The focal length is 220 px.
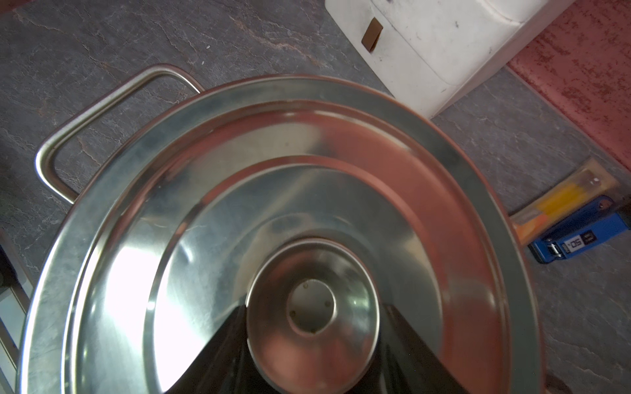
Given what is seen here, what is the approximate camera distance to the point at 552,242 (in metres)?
0.280

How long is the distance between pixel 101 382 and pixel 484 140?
1.525ft

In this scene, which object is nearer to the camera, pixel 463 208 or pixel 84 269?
pixel 84 269

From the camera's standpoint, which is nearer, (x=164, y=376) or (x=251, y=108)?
(x=164, y=376)

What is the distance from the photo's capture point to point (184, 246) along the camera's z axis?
123 mm

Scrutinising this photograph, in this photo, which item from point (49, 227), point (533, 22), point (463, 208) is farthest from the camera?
point (49, 227)

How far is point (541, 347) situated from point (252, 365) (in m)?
0.150

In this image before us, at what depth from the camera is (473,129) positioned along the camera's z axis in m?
0.347

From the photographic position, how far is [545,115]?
363 millimetres

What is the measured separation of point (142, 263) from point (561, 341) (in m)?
0.454

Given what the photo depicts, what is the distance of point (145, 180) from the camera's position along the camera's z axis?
0.129 metres

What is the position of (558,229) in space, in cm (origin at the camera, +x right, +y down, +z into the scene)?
(32.6, 4.5, 29.2)

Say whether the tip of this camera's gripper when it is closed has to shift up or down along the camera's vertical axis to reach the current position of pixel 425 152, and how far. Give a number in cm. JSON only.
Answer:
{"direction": "up", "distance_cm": 7.5}

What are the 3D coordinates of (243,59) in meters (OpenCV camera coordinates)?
(-0.108, -0.195, 0.347)

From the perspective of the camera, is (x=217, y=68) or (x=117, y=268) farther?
(x=217, y=68)

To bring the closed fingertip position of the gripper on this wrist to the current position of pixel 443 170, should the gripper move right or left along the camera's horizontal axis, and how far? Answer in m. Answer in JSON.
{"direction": "right", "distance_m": 0.084}

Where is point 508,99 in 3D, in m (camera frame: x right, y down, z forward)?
(0.327, -0.143, 0.366)

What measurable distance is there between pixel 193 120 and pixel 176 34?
1.045 feet

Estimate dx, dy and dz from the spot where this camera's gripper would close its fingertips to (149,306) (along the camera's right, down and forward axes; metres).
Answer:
(-0.082, 0.003, 0.016)

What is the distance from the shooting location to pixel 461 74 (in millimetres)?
254

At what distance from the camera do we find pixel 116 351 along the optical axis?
0.103m

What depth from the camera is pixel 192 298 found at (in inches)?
4.46

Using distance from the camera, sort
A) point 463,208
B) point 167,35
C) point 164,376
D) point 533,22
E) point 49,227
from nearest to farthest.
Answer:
point 164,376 < point 463,208 < point 533,22 < point 49,227 < point 167,35

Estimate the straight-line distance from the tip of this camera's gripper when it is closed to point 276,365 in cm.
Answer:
2.3

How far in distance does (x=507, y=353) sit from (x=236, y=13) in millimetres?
492

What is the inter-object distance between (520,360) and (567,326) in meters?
0.281

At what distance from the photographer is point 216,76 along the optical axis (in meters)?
0.336
